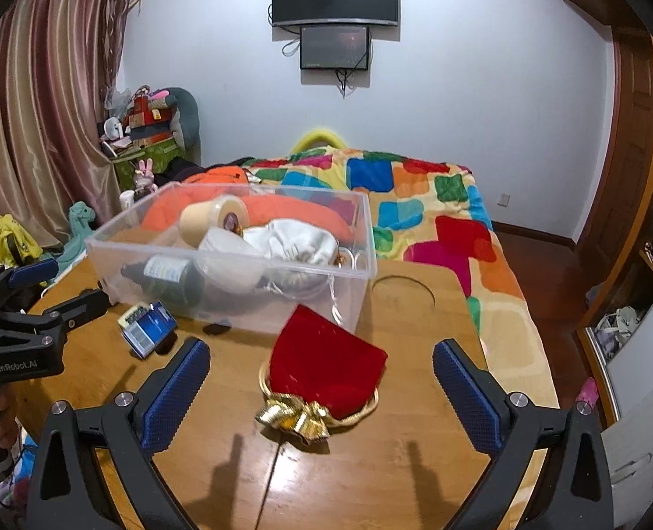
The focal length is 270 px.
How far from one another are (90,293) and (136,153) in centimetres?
173.7

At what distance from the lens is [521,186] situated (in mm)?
1508

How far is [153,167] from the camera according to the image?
52.69 inches

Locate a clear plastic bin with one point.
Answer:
(359,247)

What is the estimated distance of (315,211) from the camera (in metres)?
0.312

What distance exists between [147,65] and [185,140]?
2.810 feet

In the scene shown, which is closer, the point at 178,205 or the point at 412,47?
the point at 178,205

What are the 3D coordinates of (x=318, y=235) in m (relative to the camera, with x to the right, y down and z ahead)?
(-0.007, -0.027, 0.249)

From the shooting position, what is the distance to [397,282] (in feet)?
0.967

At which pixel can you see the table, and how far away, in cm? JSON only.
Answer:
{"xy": [368, 479], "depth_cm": 12.4}

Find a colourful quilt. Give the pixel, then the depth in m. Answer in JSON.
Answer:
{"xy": [434, 204], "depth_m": 0.668}

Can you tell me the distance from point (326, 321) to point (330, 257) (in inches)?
2.99

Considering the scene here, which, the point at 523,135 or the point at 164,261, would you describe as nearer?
the point at 164,261

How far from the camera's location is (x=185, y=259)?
17.8 centimetres

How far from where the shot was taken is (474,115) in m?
1.312

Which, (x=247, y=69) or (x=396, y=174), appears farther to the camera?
(x=247, y=69)

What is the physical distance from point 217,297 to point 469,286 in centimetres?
45.2

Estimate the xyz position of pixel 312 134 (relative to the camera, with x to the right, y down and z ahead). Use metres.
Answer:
(-0.084, -0.825, 1.570)

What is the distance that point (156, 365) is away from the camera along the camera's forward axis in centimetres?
17.3

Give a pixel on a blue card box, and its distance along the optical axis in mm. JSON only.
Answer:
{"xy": [148, 328], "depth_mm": 185}

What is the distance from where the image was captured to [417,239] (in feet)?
1.956
